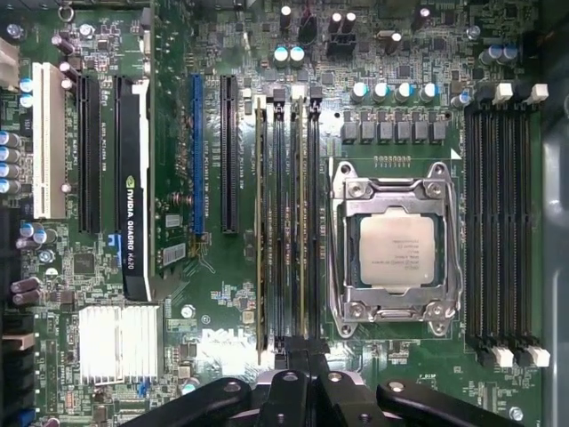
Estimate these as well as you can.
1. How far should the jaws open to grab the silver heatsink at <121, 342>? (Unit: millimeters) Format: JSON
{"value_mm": 42}
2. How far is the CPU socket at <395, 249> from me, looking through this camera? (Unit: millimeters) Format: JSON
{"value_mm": 201}
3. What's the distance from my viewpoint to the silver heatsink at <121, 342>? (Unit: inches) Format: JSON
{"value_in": 7.7}
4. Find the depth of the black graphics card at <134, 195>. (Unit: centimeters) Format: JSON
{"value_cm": 13.7}
